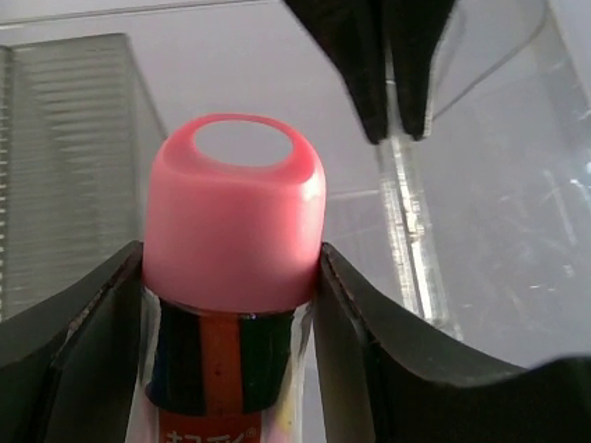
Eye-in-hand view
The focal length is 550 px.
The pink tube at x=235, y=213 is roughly 3.8cm across.
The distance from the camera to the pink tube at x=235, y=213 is 10.8cm.
